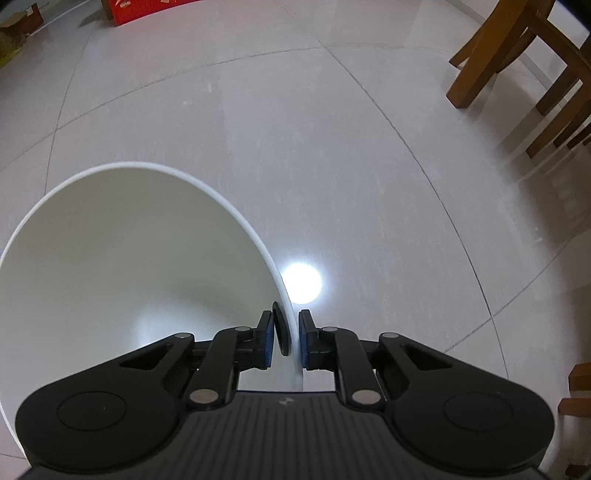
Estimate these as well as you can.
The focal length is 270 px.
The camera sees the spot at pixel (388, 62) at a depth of 0.542 m.
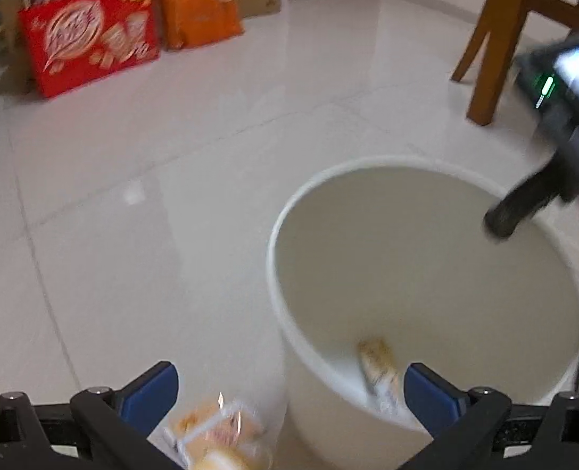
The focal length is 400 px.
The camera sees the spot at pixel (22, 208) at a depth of 0.647 m.
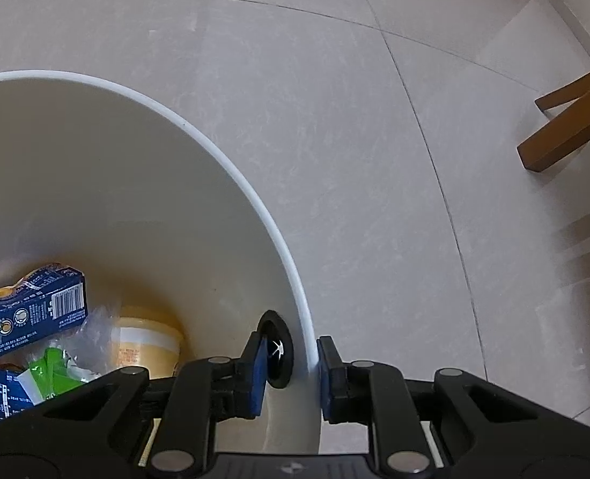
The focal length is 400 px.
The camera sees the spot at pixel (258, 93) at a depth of 0.471 m.
